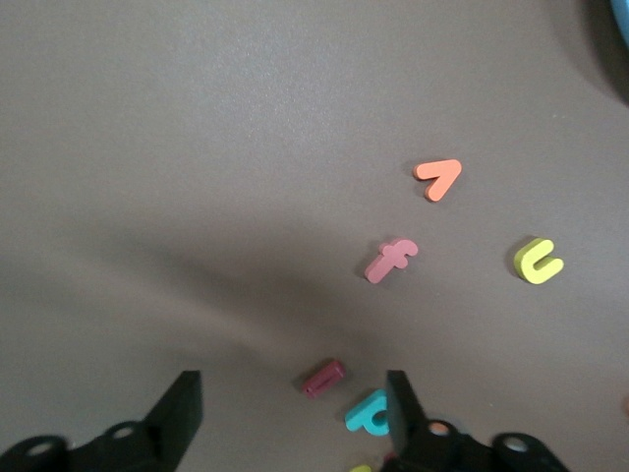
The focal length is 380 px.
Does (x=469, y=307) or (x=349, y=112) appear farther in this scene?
(x=469, y=307)

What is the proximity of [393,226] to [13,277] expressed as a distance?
0.211 metres

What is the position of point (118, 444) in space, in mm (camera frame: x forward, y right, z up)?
(103, -54, -56)

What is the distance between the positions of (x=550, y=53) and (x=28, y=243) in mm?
304

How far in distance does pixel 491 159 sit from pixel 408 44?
3.14 inches

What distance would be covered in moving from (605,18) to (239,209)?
23.0 centimetres

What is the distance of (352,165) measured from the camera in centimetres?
21.2

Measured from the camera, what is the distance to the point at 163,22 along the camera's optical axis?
190mm

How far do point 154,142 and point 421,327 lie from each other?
7.31 inches

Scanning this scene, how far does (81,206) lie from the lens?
0.661ft

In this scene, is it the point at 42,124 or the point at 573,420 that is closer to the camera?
the point at 42,124

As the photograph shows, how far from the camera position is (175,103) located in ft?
0.646

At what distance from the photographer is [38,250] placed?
20.3cm

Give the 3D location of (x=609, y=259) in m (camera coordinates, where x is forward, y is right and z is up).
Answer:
(0.237, 0.184, -0.012)

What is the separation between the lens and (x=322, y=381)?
0.226m

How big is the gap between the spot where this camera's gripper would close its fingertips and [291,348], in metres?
0.063

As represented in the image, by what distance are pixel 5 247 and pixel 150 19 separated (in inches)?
5.59

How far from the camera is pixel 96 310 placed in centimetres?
21.2

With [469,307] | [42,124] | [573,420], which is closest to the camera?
[42,124]

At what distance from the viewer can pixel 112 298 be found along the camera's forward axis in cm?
21.2

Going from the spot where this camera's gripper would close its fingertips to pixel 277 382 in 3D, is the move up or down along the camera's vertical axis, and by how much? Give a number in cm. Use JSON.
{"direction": "down", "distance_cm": 2.4}

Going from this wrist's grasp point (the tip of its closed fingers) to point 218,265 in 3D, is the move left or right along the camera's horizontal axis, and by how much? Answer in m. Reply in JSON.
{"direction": "left", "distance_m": 0.045}

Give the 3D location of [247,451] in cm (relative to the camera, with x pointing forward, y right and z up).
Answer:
(23.7, -4.4, -13.2)

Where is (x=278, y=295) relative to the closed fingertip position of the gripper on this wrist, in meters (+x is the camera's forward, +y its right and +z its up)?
(0.057, -0.012, 0.030)

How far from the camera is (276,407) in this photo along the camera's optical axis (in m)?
0.233

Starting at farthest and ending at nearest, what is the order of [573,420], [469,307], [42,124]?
1. [573,420]
2. [469,307]
3. [42,124]
